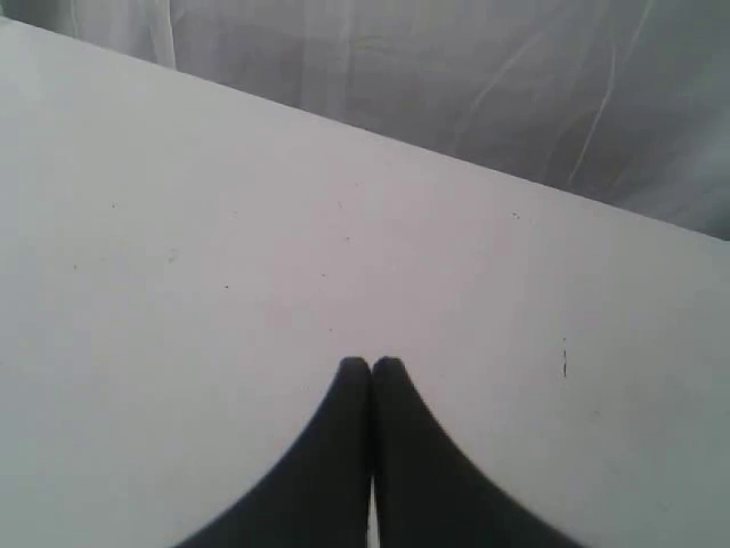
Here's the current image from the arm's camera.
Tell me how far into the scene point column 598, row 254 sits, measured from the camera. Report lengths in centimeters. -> 58.4 cm
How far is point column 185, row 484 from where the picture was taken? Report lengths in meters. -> 0.329 m
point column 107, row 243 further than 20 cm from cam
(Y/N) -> Y
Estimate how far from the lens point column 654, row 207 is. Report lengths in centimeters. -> 70.6 cm
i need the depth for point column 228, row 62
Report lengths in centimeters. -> 73.5 cm
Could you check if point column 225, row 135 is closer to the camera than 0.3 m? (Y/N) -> N
